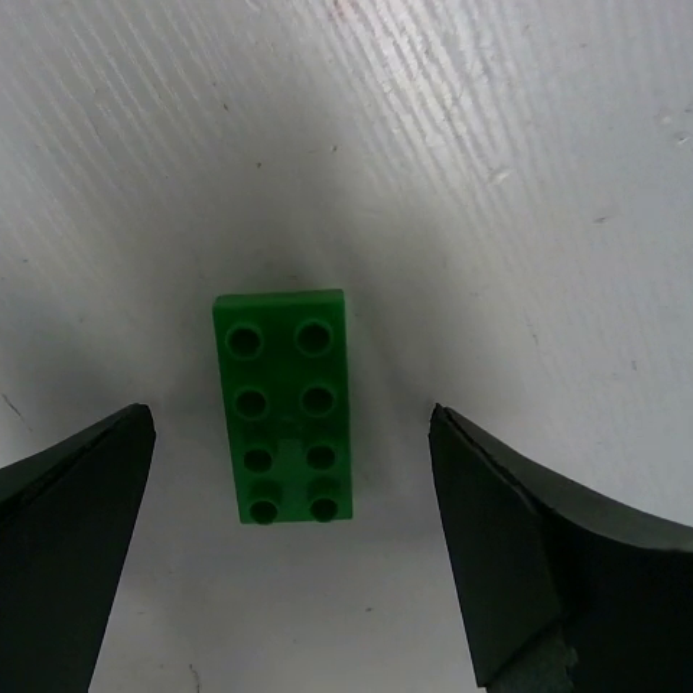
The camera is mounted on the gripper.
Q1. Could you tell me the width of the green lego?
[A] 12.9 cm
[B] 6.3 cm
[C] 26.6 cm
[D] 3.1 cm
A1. D

